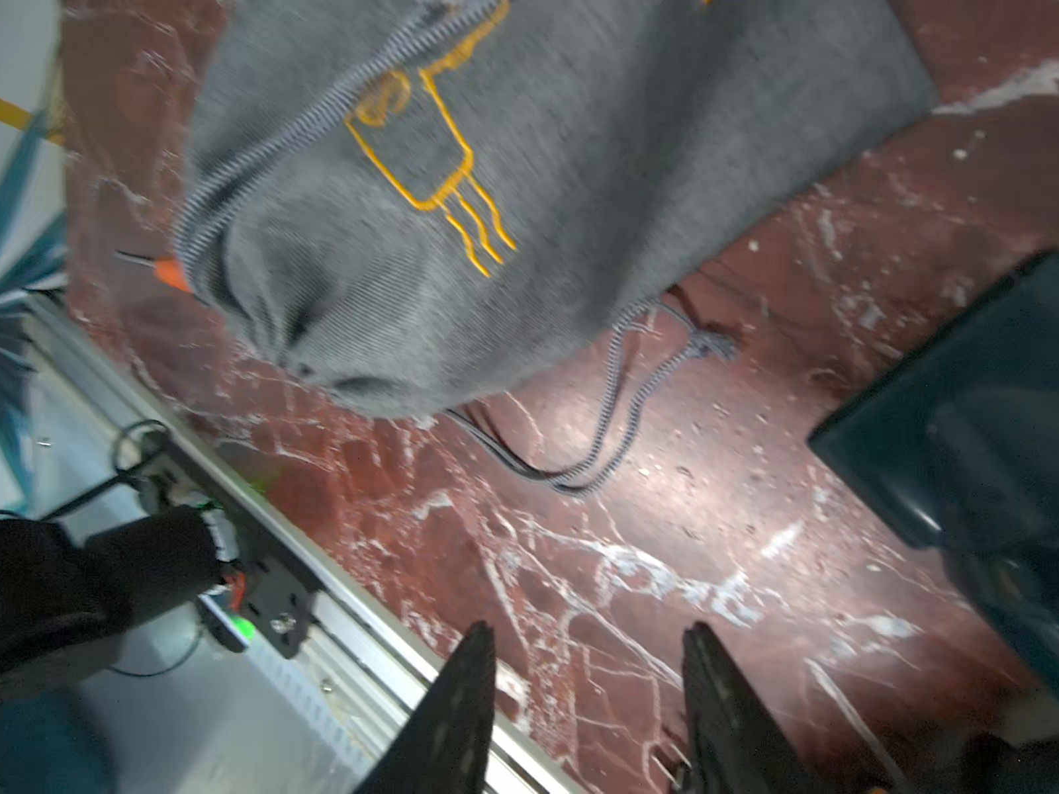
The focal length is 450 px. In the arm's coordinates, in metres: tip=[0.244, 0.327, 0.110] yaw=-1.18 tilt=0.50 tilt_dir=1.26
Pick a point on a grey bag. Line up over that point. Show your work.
Grey bag: pixel (466, 172)
Going straight down, the gripper lands at: (680, 486)
Gap right in the picture ≈ -0.042 m
Gap up in the picture ≈ 0.098 m
Picture right, in the arm's axes = (cos(yaw), sin(yaw)) = (cos(-1.18), sin(-1.18)) = (0.381, -0.925)
Picture up, in the arm's axes = (-sin(yaw), cos(yaw)) = (0.925, 0.381)
Move = gap right × picture right + gap up × picture up = -0.042 × (0.381, -0.925) + 0.098 × (0.925, 0.381) = (0.075, 0.076) m
New position = tip + move = (0.244, 0.327) + (0.075, 0.076) = (0.319, 0.403) m
Distance to move = √(0.075² + 0.076²) = 0.107 m
Lined up to begin with (within 0.02 m)? 0.107 ≥ 0.02, so no
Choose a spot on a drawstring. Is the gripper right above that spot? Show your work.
Drawstring: pixel (704, 343)
Going straight down, the gripper lands at: (680, 486)
Gap right in the picture ≈ 0.008 m
Gap up in the picture ≈ 0.057 m
Picture right, in the arm's axes = (cos(yaw), sin(yaw)) = (cos(-1.18), sin(-1.18)) = (0.381, -0.925)
Picture up, in the arm's axes = (-sin(yaw), cos(yaw)) = (0.925, 0.381)
Move = gap right × picture right + gap up × picture up = 0.008 × (0.381, -0.925) + 0.057 × (0.925, 0.381) = (0.056, 0.014) m
New position = tip + move = (0.244, 0.327) + (0.056, 0.014) = (0.300, 0.341) m
Distance to move = √(0.056² + 0.014²) = 0.058 m
Lined up (within 0.02 m)? 0.058 ≥ 0.02, so no
